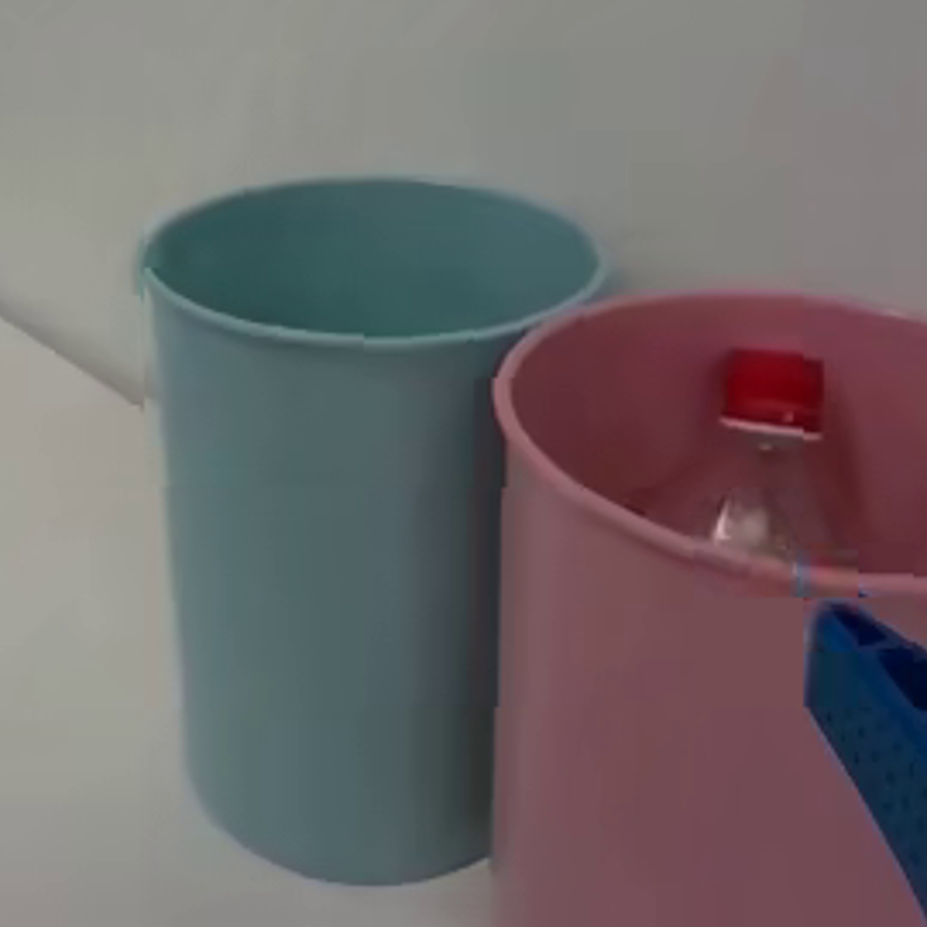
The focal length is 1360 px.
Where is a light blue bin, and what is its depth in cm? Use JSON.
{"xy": [334, 468], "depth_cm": 42.7}
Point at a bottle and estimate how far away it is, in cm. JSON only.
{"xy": [770, 468], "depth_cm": 42.3}
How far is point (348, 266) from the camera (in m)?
0.549
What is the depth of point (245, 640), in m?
0.475
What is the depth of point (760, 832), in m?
0.328
